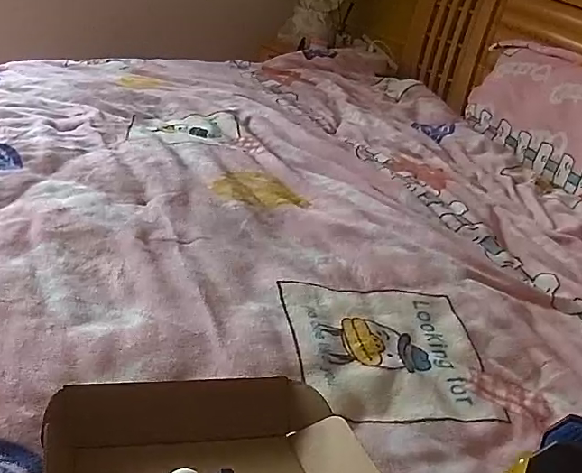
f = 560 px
Input: please estimate depth for point [558, 217]
A rough figure will do. Write numbers in words.
Output: eighty-nine centimetres
Input: From point [28, 122], how far is point [558, 217]? A rough figure will do. Write numbers in words.
Output: eighty-nine centimetres
Input: How far off is point [555, 415] from whoever took this picture? A rough figure will do. Write numbers in words.
Output: forty-four centimetres
Input: Estimate the true distance between point [353, 23] and point [117, 225]. A rough figure will do. Write numbers in words.
Output: one hundred sixty-two centimetres
Input: Relative to the camera, is point [117, 225] nearer than point [28, 122]? (Y/N)
Output: Y
Input: Which is farther from the spot the photo was taken from, point [353, 23] or point [344, 76]?
Output: point [353, 23]
Input: What is the depth value of point [425, 90]? A rough figure will do. Write numbers in words.
Output: one hundred thirty-four centimetres
